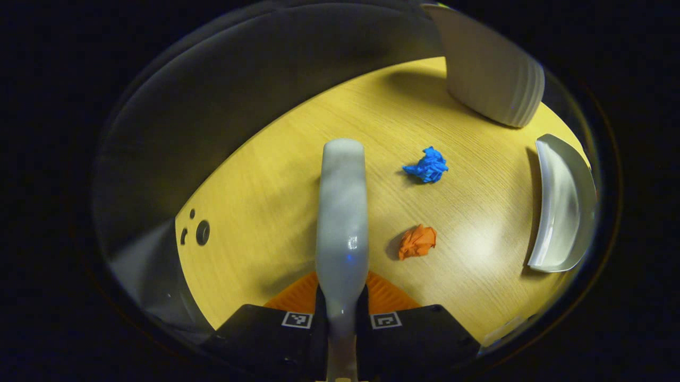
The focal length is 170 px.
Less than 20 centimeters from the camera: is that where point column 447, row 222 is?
yes
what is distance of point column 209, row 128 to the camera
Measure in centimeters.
20.3 centimeters
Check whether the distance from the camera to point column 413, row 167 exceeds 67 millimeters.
yes
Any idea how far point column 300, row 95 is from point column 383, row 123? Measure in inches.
7.3 inches
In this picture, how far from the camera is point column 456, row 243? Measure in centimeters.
12.6 centimeters
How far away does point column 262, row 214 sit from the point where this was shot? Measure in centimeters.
19.6 centimeters
